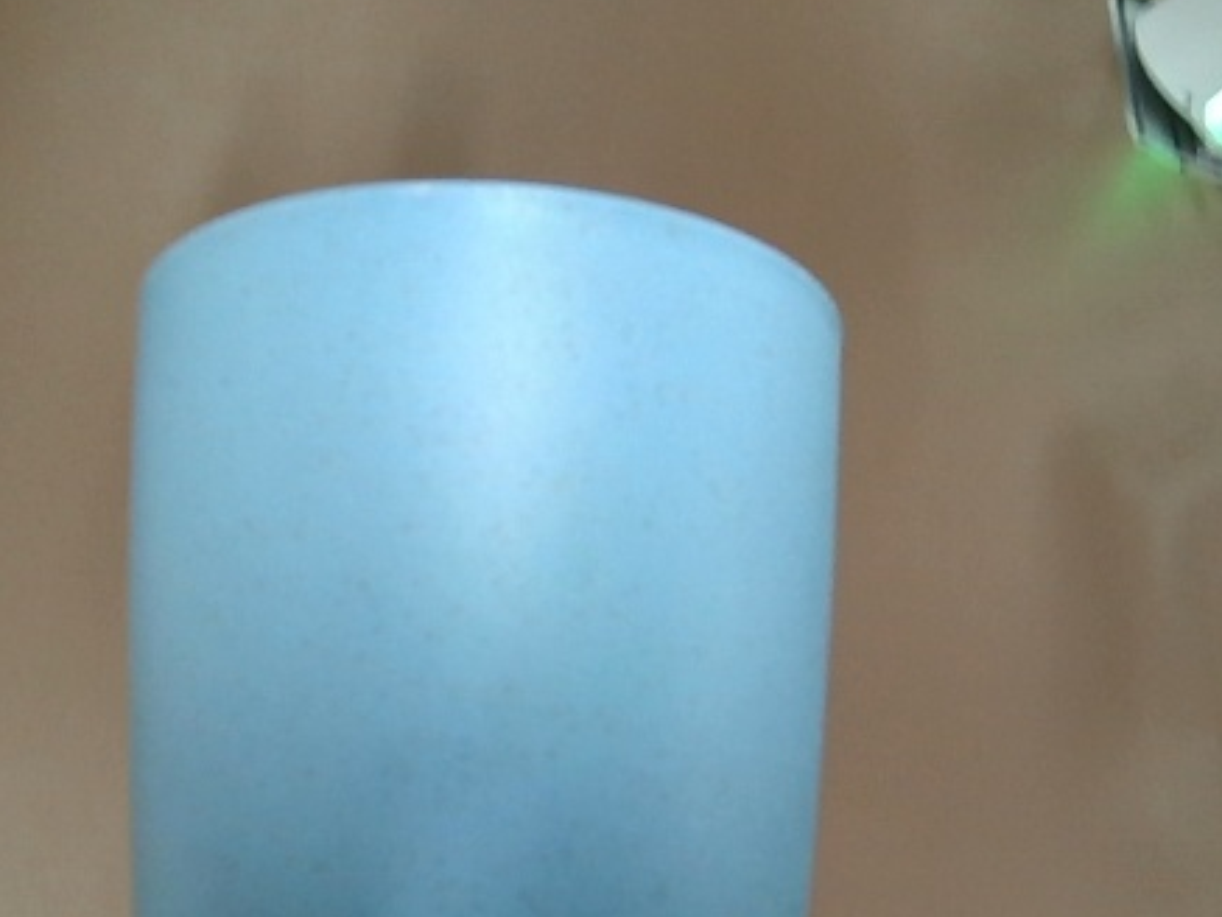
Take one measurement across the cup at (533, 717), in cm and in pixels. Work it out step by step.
Physical span ≈ 6.2 cm
Edge pixels: (132, 717), (823, 717)
Span in the image = 823 - 132 = 691 px
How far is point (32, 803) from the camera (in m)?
0.43
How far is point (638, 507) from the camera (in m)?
0.09
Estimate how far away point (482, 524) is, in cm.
8.1
